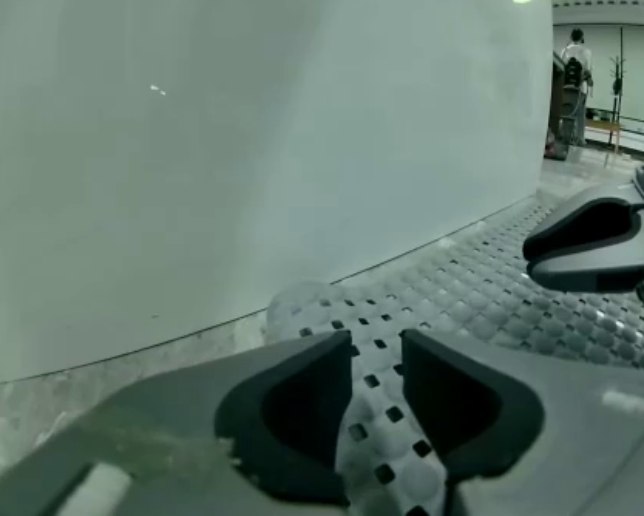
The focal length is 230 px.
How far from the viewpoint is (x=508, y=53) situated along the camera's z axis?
227 mm

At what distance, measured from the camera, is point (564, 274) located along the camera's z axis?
104mm

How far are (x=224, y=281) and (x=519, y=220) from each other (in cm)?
50.8

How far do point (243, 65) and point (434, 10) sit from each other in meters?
0.251

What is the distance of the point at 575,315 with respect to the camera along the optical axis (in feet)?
0.546

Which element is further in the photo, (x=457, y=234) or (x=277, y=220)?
(x=457, y=234)

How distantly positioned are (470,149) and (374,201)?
20.3 cm

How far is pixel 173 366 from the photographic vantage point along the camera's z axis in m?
0.212

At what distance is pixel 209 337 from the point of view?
236 millimetres

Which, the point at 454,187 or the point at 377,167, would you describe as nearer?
the point at 377,167

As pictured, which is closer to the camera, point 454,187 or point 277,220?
point 277,220

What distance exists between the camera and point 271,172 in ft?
0.660

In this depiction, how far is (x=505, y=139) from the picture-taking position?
0.322 meters

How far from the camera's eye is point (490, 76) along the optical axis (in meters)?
0.240

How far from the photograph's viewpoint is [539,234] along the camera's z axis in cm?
13.9

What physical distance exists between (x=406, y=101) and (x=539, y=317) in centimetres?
27.7

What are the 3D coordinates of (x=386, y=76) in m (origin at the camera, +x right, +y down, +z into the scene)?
(0.064, -0.194, 0.195)

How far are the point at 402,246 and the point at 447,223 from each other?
10.1 cm

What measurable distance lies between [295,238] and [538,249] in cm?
22.6

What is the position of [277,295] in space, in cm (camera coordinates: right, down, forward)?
(-4.9, 4.2, 26.1)

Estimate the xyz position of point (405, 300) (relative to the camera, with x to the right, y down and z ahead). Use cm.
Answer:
(9.1, 5.0, 25.2)
